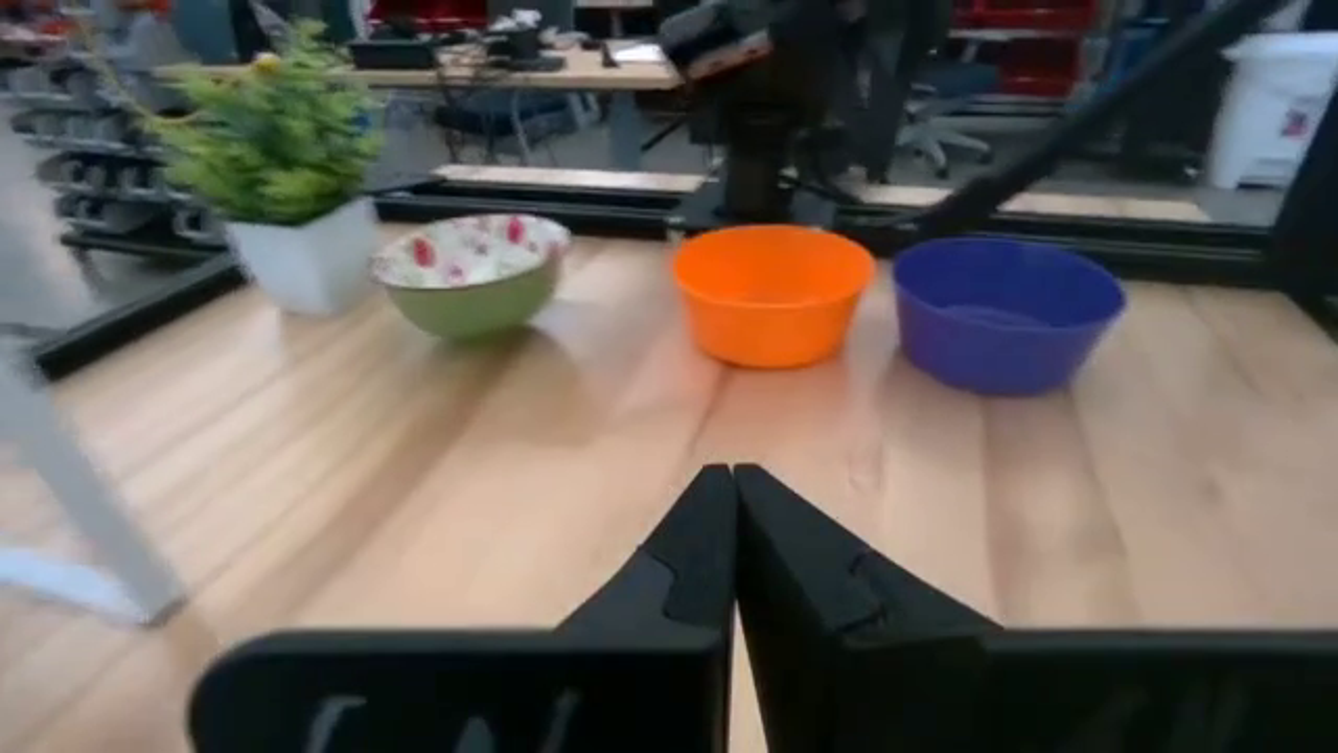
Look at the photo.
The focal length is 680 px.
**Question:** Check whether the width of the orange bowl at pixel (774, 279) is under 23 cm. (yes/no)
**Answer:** Yes

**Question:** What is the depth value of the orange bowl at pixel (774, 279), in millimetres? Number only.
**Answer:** 444

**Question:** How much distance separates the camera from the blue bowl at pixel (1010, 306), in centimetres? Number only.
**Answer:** 41.1

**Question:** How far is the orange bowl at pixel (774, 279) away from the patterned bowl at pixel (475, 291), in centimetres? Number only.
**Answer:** 19.0

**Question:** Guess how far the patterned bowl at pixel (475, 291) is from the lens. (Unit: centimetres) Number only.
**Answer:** 37.1

